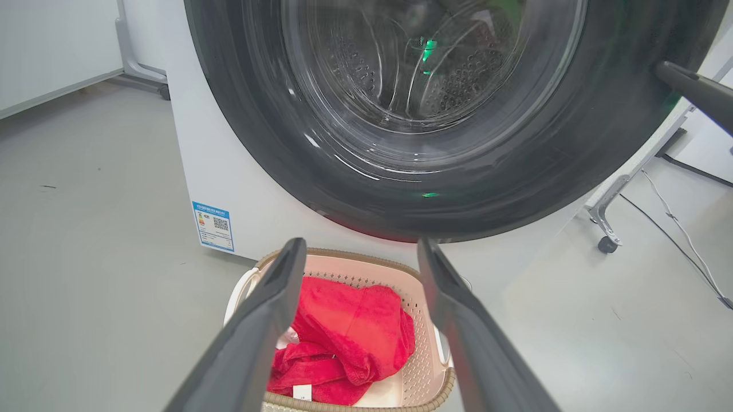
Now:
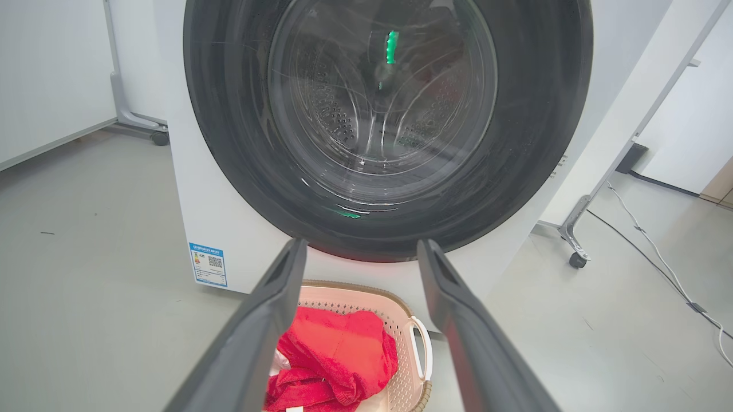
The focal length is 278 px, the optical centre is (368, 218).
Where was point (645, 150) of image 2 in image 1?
[683, 133]
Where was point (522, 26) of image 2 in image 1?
out of view
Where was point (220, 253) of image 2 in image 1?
[226, 214]
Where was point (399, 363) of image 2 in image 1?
[416, 343]
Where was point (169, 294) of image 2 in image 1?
[174, 258]
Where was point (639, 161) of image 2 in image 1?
[674, 145]
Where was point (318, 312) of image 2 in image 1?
[331, 285]
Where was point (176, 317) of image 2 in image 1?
[180, 283]
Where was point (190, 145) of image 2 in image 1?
[191, 93]
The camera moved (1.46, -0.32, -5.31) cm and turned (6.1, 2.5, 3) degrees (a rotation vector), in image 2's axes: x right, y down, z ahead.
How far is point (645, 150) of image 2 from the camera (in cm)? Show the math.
In image 1: (683, 133)
Lens distortion: too large to triangulate
Depth ≈ 233.4 cm
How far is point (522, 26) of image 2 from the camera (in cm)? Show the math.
In image 1: out of view, so can't triangulate
Depth ≈ 28.1 cm
